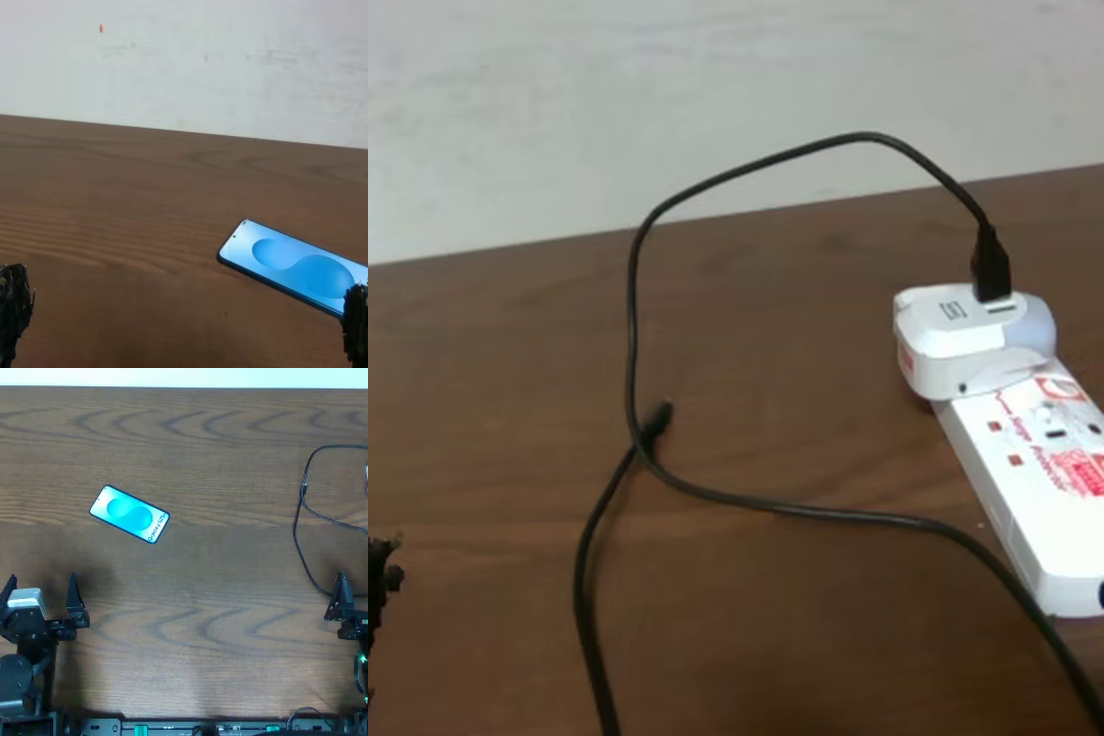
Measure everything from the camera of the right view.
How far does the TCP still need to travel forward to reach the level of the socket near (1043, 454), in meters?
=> 0.173
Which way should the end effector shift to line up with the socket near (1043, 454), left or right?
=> right
